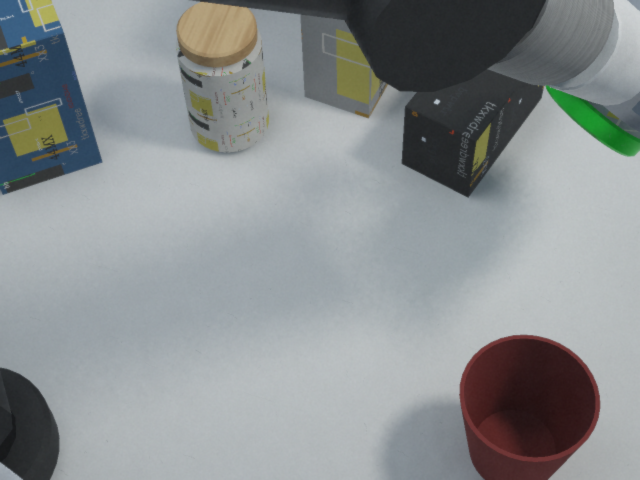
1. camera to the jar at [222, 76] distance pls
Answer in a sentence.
The camera is 87.8 centimeters from the jar at [222, 76].
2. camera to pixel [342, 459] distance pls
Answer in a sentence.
The camera is 80.8 centimeters from pixel [342, 459].
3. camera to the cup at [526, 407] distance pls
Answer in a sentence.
The camera is 81.6 centimeters from the cup at [526, 407].
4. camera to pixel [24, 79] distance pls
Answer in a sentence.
The camera is 85.2 centimeters from pixel [24, 79].
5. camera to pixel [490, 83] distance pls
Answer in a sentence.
The camera is 90.1 centimeters from pixel [490, 83].
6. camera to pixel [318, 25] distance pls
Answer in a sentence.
The camera is 91.3 centimeters from pixel [318, 25].
